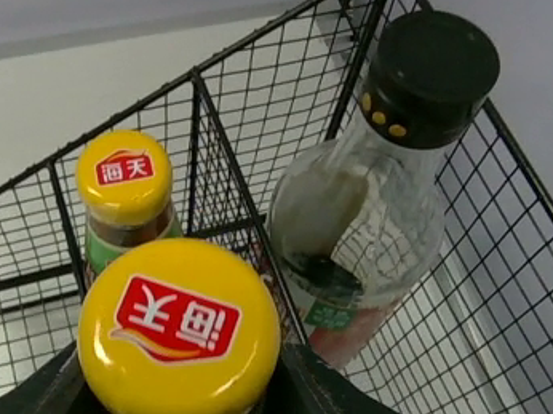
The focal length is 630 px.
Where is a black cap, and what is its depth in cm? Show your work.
Location: (433, 74)
Edges: (396, 143), (459, 16)
Size in the image = sqrt((459 - 396)^2 + (143 - 16)^2) = 142 px
Actual size: about 3.5 cm
Depth = focal length * actual size / size in the image = 630 * 3.5 / 142 = 15.5 cm
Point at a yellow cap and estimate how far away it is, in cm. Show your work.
Location: (178, 338)
Edges: (79, 335), (278, 335)
Size in the image = 278 - 79 = 199 px
Actual size: about 3.3 cm
Depth = focal length * actual size / size in the image = 630 * 3.3 / 199 = 10.4 cm
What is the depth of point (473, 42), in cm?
15.8
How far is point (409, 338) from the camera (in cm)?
42.8
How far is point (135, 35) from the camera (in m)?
0.549
